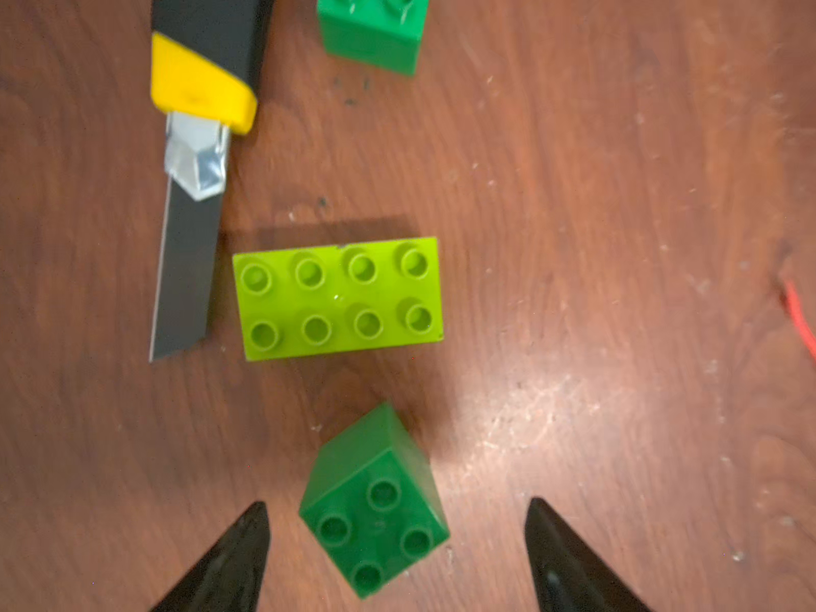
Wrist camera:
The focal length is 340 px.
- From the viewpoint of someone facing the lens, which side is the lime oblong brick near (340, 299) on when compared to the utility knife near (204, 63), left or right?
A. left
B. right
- A. left
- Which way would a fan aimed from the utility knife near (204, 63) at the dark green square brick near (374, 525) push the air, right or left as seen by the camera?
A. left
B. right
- B. right
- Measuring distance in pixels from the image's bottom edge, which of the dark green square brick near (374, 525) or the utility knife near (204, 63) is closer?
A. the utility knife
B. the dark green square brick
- B. the dark green square brick
